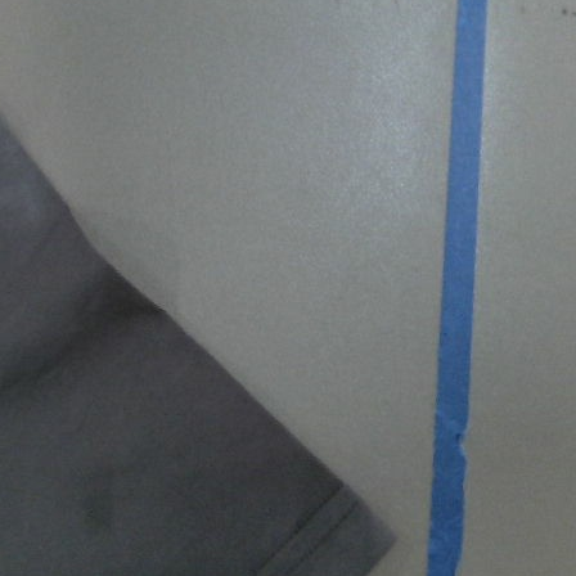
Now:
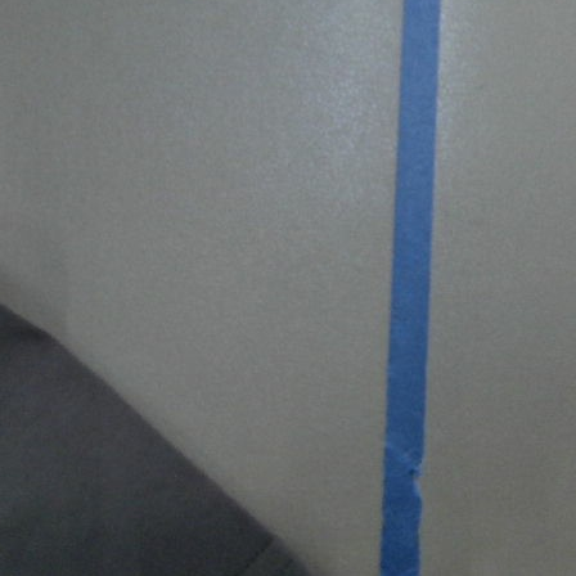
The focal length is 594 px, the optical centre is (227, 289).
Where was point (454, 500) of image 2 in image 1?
[493, 460]
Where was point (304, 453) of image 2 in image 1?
[368, 416]
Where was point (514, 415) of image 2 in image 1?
[544, 392]
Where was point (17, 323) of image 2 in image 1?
[138, 302]
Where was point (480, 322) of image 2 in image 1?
[515, 315]
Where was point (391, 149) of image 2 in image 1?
[443, 174]
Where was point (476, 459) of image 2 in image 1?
[511, 427]
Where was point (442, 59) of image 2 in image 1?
[486, 104]
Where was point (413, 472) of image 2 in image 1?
[459, 436]
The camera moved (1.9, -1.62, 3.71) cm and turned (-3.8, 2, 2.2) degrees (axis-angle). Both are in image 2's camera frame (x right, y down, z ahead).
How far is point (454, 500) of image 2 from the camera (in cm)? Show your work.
Match in image 1: (493, 460)
Lens distortion: small
With the camera's turn undone = (493, 460) rotated by (3.8, -2, -2.2) degrees = (470, 406)
Parallax in y = 406 - 500 = -94 px
Pixels from centre = 406 - 289 = 117 px
Depth = (focal length · move down - pixels from centre · move ahead) / parallax = (594 · (-1.62) - 117 · 3.71) / (-94) = (-962.28 - 434.07) / (-94) = -1396.35 / (-94) = 14.9 cm
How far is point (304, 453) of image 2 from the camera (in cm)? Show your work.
Match in image 1: (368, 416)
Lens distortion: small
With the camera's turn undone = (368, 416) rotated by (3.8, -2, -2.2) degrees = (349, 370)
Parallax in y = 370 - 453 = -83 px
Pixels from centre = 370 - 289 = 81 px
Depth = (focal length · move down - pixels from centre · move ahead) / parallax = (594 · (-1.62) - 81 · 3.71) / (-83) = (-962.28 - 300.51) / (-83) = -1262.79 / (-83) = 15.2 cm
